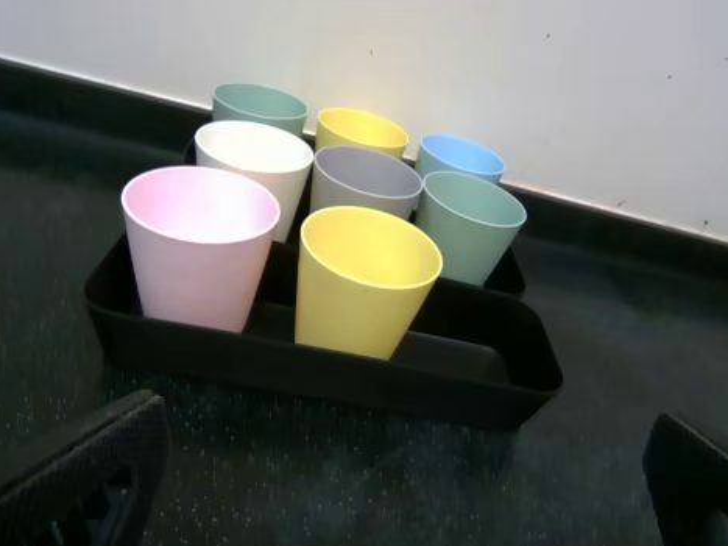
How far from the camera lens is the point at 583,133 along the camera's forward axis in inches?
22.77

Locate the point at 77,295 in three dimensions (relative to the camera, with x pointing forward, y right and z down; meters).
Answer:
(0.337, -0.188, 0.015)

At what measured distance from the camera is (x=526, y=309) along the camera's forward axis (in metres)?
0.358

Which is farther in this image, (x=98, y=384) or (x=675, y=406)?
(x=675, y=406)

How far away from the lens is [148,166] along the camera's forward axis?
20.18 inches

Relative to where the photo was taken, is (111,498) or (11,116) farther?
(11,116)

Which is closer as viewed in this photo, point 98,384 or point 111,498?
point 111,498

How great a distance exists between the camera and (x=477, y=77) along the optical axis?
0.550 meters

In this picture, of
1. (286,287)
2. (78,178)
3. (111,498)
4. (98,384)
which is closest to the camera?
(111,498)

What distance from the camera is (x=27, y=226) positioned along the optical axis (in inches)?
15.11

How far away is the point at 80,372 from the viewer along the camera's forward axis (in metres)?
0.288

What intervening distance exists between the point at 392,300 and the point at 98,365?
6.88 inches

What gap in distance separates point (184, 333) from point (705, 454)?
249 mm

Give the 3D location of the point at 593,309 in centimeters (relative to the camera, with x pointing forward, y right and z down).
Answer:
(49.7, 23.1, 3.7)

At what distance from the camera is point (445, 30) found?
52.6cm

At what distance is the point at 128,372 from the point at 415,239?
186 mm

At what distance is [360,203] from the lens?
0.346 metres

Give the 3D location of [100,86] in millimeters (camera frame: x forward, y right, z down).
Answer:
(538, -276, -195)

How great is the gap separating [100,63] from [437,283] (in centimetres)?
44.9

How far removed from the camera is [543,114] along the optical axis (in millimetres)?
569

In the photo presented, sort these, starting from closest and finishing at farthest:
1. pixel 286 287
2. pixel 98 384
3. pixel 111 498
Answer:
pixel 111 498 < pixel 98 384 < pixel 286 287

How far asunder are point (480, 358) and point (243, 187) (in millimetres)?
209

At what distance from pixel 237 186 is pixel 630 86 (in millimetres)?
473
